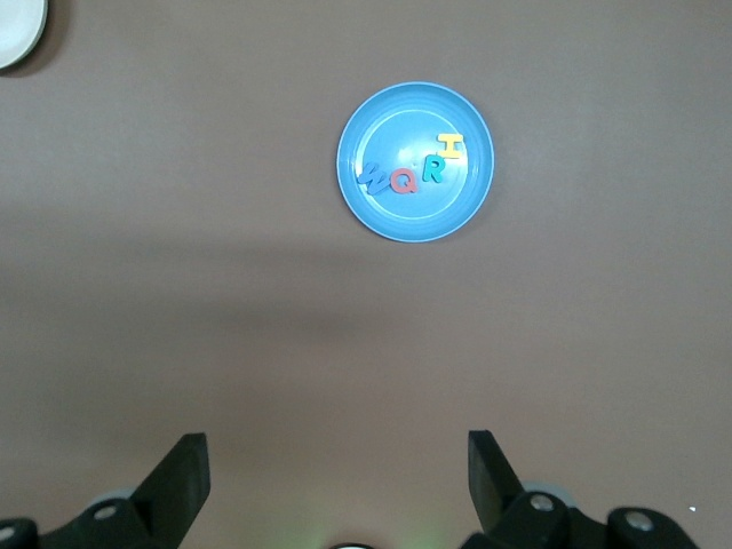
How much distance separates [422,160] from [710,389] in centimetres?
50.4

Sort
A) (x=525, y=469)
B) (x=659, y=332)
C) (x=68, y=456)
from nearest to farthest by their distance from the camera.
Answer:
(x=659, y=332) < (x=525, y=469) < (x=68, y=456)

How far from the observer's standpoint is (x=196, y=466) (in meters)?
0.139

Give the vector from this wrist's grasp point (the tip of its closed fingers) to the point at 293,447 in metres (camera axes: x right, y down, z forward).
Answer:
(-0.103, 0.200, 0.505)

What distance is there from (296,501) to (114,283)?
0.431 meters

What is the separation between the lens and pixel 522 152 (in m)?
0.567

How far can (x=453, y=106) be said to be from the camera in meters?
0.555

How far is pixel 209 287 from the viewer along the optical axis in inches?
25.06

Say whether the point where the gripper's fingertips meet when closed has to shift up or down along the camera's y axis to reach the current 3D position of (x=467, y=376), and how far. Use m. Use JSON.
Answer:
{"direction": "down", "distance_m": 0.083}

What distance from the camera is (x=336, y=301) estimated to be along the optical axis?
2.047ft

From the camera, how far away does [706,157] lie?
1.798ft

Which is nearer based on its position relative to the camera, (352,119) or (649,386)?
(352,119)

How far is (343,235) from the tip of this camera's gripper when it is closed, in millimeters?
458

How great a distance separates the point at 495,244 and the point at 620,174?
178 millimetres

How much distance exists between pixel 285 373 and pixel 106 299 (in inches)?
11.34

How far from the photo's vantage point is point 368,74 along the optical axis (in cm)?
56.7

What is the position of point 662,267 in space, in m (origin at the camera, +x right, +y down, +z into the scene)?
(0.387, -0.012, 0.577)

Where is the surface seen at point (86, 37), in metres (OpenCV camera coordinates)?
(-0.377, -0.320, 0.586)

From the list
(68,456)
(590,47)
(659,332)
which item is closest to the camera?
(590,47)

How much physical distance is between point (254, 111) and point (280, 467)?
0.521 m

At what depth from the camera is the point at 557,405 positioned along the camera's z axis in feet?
2.043

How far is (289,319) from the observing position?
0.635 metres

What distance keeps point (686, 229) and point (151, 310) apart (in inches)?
29.31

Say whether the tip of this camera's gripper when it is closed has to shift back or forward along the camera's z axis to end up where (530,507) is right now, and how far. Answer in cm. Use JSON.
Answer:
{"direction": "back", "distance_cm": 6.1}

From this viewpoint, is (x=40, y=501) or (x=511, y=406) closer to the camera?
(x=511, y=406)

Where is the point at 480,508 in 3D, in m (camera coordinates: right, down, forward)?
(0.033, 0.069, 0.130)

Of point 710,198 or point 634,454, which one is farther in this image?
point 634,454
